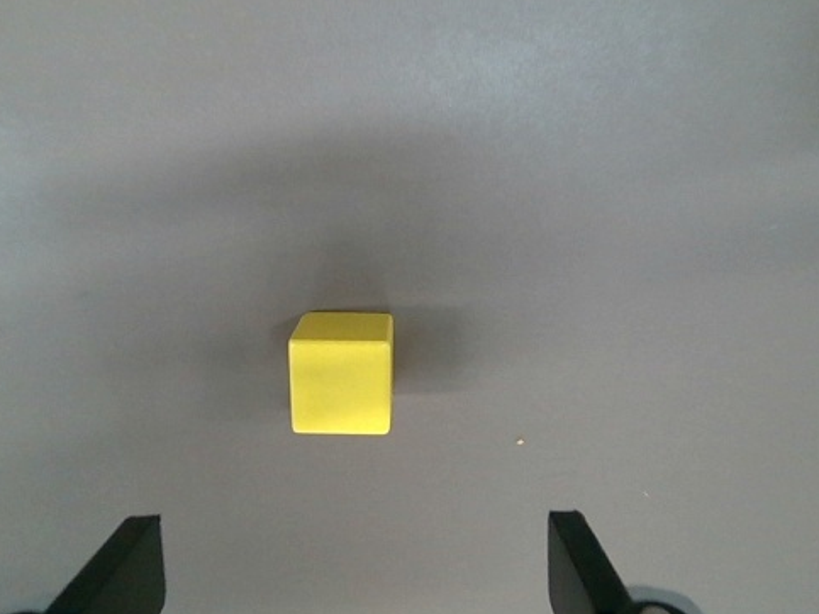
**Question:** The block — how wide is it in reality, in inches?
**Answer:** 2.0 in

**Question:** please estimate depth for the block
In inches, please.
**Answer:** 12.6 in

